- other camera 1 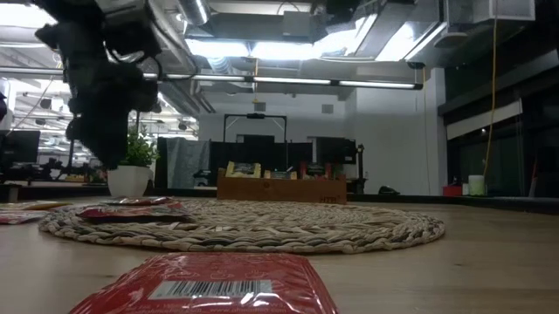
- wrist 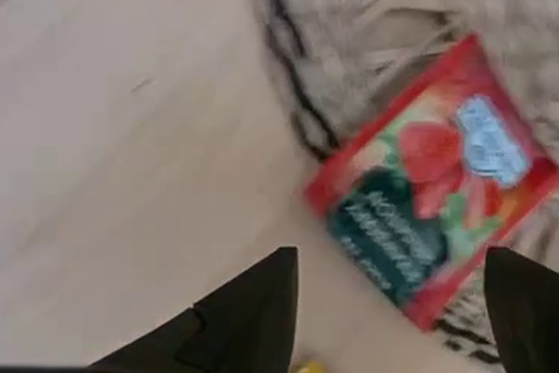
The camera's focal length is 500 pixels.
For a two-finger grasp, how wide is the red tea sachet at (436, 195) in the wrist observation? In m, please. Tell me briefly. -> The red tea sachet at (436, 195) in the wrist observation is roughly 0.072 m across.
